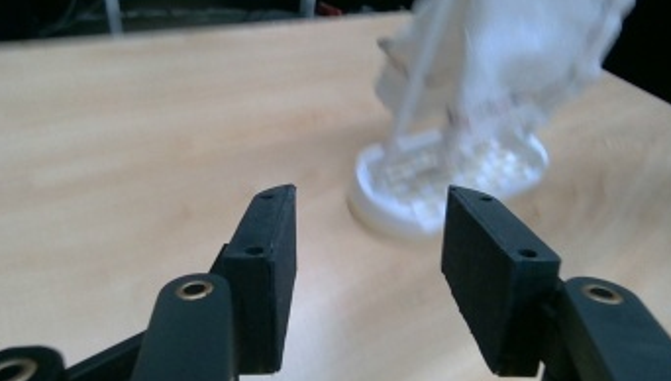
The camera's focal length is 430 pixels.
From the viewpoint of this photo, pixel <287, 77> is 39 centimetres away.
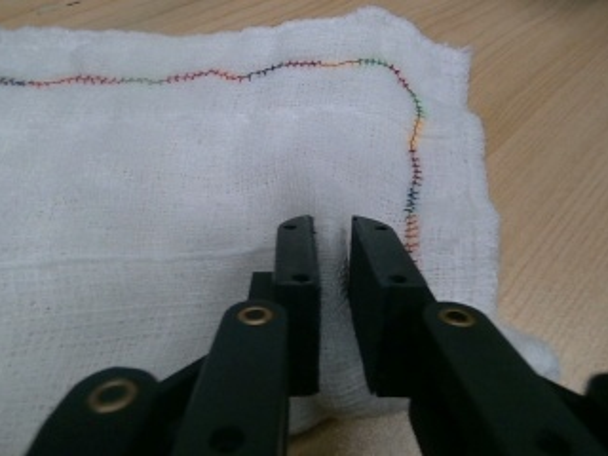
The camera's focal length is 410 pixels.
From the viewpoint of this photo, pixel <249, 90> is 14 centimetres away.
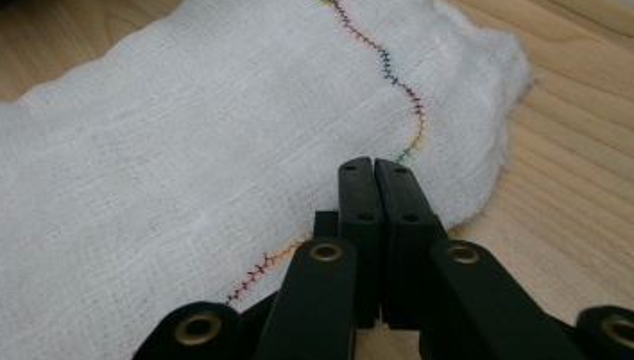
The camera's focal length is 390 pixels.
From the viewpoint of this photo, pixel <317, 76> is 14 centimetres away.
